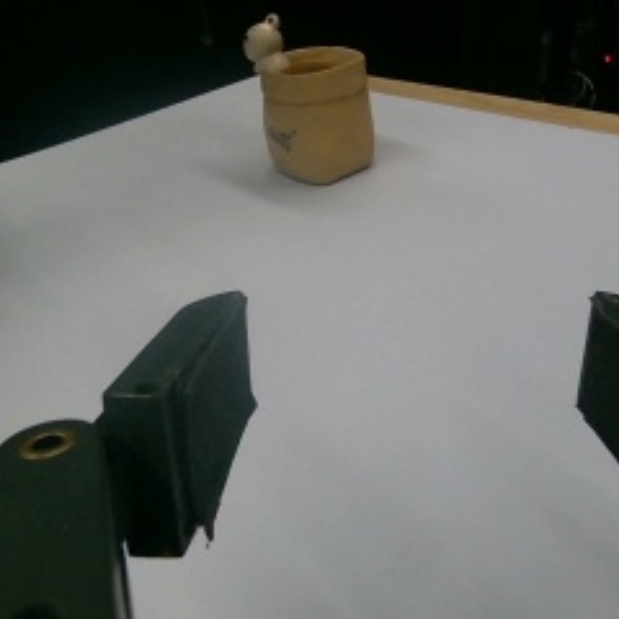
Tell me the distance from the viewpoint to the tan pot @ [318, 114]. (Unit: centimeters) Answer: 36.9 cm, roughly.
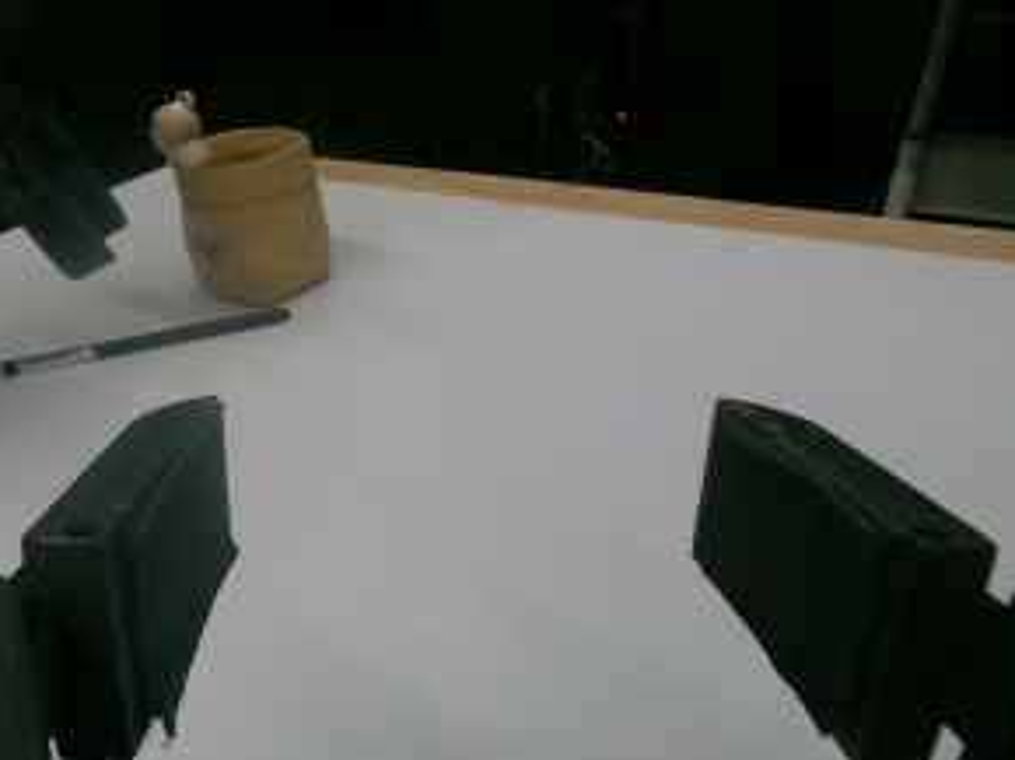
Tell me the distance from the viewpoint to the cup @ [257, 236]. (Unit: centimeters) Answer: 39.1 cm, roughly.
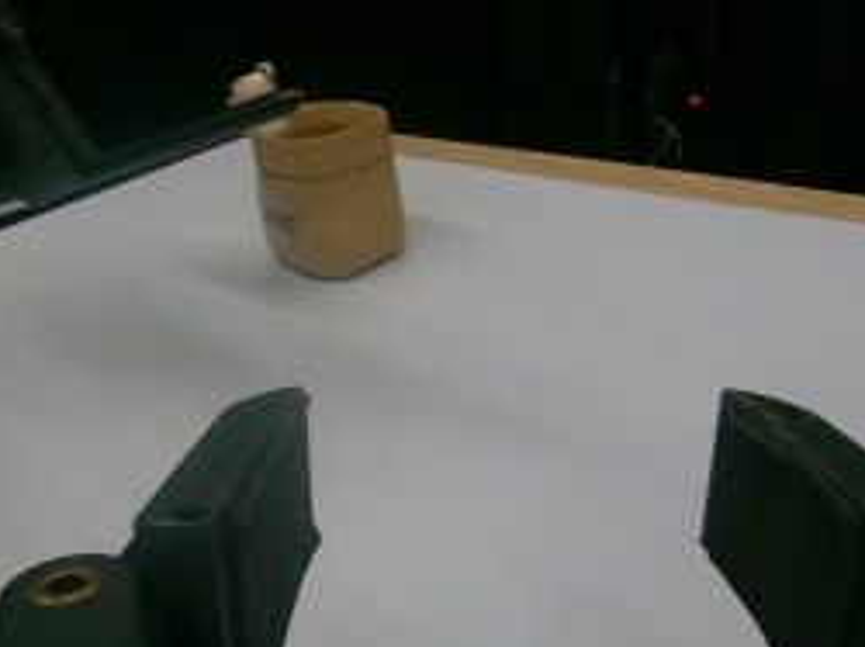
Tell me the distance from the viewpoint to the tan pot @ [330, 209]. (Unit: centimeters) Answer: 38.7 cm, roughly.
